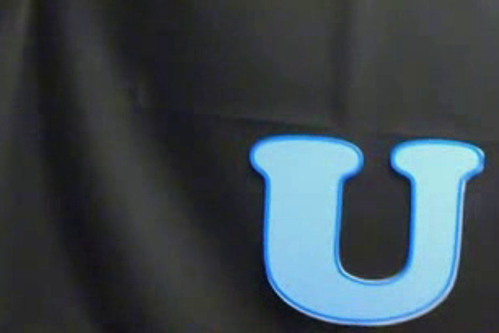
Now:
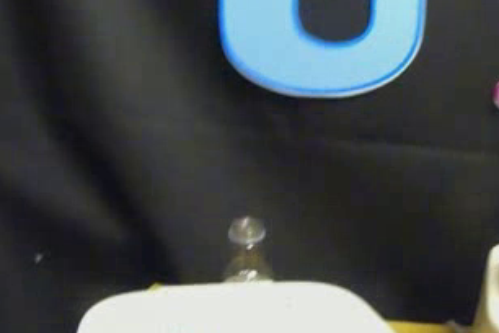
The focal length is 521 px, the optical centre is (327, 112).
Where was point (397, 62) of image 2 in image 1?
[431, 299]
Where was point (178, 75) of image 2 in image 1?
[221, 290]
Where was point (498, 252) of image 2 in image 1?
out of view
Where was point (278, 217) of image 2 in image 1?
out of view
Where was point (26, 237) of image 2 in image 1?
out of view
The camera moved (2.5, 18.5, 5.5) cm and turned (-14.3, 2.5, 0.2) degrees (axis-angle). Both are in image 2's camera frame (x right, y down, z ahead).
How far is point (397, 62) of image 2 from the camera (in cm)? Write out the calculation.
Same point in image 1: (431, 299)
Lens distortion: too large to triangulate
Estimated depth ≈ 68.0 cm
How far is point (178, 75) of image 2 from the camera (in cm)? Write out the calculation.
Same point in image 1: (221, 290)
Lens distortion: too large to triangulate
Estimated depth ≈ 72.1 cm
